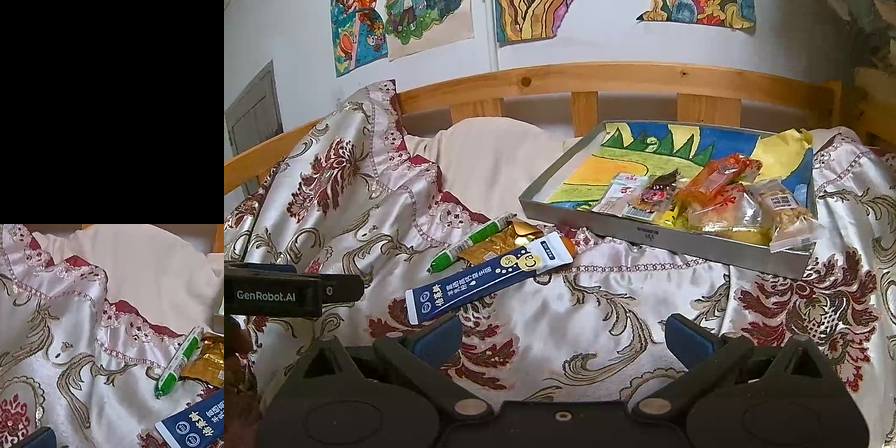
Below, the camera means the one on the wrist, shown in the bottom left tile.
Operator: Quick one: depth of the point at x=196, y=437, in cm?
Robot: 23.7 cm
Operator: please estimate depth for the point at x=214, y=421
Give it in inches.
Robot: 9.7 in
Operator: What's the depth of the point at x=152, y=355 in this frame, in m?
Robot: 0.352 m
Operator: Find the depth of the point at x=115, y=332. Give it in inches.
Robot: 14.5 in
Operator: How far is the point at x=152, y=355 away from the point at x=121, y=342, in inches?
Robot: 1.7 in
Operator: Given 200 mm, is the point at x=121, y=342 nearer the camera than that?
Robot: Nope
